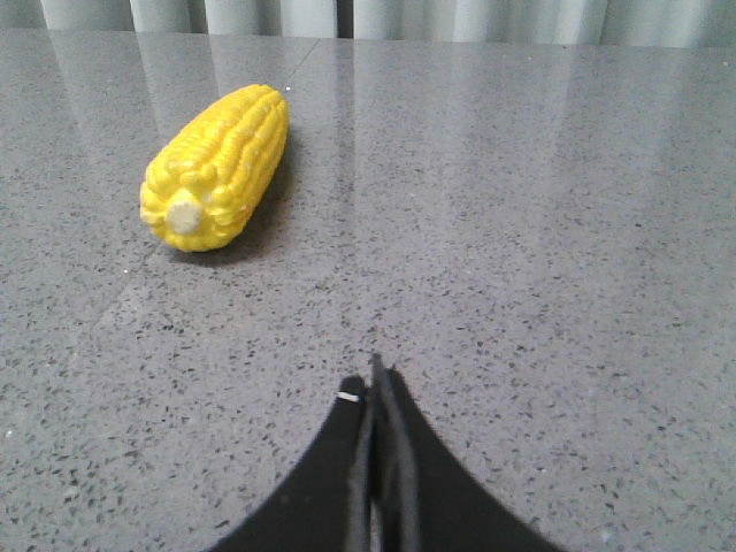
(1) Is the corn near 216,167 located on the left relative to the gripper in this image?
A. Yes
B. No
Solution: A. Yes
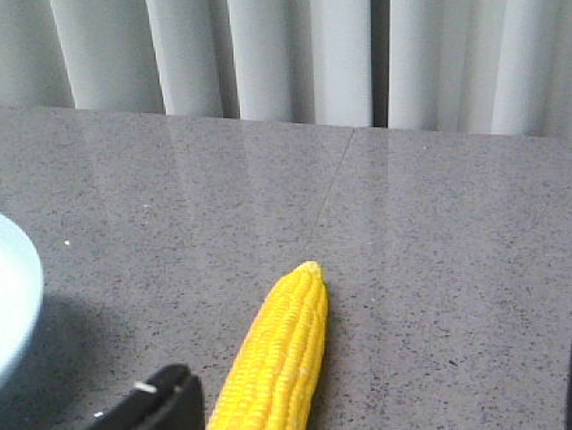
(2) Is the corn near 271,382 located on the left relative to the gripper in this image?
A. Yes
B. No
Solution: A. Yes
